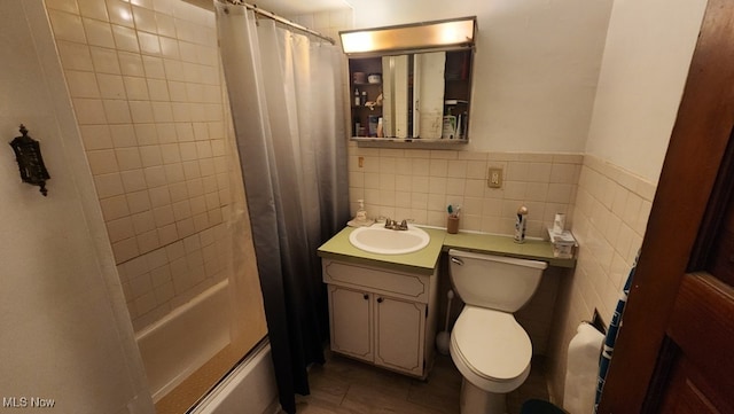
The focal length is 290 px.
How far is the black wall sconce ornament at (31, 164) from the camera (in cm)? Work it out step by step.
Endpoints: (20, 124), (44, 196)
Actual size: about 14.8 cm
Apparent size = sqrt((44 - 20)^2 + (196 - 124)^2) = 76 px
Depth = focal length * actual size / apparent size = 290 * 14.8 / 76 = 56.5 cm
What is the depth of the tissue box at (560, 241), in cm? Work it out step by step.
Endpoints: (563, 230), (563, 258)
Actual size: about 14.3 cm
Apparent size = 258 - 230 = 28 px
Depth = focal length * actual size / apparent size = 290 * 14.3 / 28 = 148.1 cm
